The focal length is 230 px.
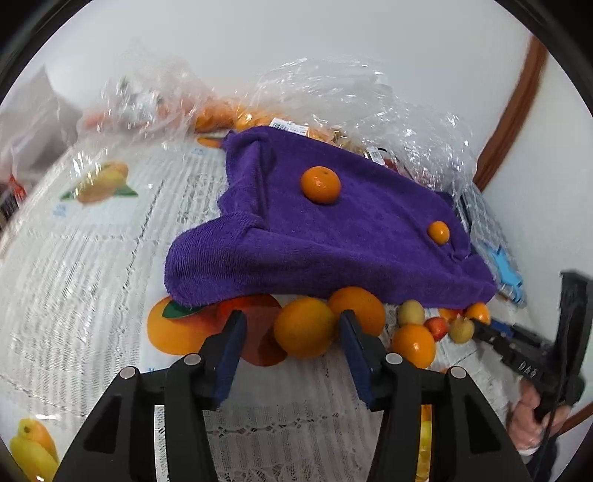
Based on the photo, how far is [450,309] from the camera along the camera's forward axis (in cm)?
20.3

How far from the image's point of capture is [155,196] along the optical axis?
0.168 meters

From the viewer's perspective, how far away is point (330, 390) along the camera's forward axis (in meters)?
0.116

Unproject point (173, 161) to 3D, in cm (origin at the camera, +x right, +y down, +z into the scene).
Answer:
(-12.9, -10.2, 20.7)

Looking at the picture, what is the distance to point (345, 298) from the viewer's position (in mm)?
133

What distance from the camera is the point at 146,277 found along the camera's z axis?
0.121 meters

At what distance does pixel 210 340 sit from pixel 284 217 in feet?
0.440

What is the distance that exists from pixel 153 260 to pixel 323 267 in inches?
4.41

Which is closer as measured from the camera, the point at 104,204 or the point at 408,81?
the point at 104,204

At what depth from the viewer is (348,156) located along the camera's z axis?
11.51 inches

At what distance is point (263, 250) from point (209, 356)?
0.065m

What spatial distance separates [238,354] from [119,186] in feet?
0.613

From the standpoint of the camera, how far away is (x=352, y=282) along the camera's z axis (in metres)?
0.152

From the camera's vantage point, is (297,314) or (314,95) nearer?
(297,314)

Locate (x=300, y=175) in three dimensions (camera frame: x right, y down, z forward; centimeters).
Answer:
(0.9, -9.7, 26.0)

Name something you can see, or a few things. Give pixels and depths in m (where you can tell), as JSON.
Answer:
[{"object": "lace tablecloth", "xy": [92, 281]}, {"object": "round orange", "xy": [304, 327], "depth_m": 0.106}]

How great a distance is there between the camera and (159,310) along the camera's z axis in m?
0.112
